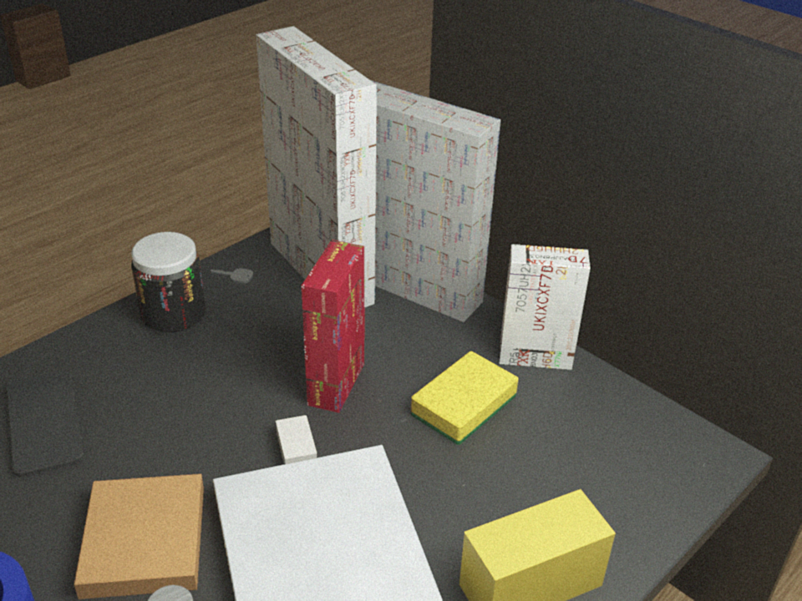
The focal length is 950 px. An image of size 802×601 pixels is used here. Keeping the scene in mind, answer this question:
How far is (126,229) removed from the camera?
2.481m

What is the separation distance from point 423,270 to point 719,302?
427mm

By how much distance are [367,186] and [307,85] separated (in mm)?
138

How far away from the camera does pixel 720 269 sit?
50.94 inches

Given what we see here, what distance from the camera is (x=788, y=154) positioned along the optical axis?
3.782 feet

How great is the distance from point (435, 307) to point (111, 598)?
548 millimetres

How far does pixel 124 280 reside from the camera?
230.5 centimetres

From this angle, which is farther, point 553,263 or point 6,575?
point 553,263

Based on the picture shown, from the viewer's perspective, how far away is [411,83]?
126.78 inches

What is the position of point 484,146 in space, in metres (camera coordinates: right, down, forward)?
(0.097, -0.177, 1.092)

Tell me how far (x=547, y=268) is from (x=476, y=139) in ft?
0.545

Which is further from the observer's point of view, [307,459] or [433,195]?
[433,195]

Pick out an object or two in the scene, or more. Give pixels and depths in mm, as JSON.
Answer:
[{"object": "jar", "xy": [168, 281], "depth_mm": 1149}, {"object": "block", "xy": [295, 440], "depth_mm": 1031}]

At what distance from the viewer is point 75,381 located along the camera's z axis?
1127mm

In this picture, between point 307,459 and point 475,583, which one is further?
point 307,459

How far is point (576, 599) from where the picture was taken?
90.5cm

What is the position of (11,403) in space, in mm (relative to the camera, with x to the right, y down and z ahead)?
(-445, 118, 1084)

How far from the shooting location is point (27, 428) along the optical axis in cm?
105.3
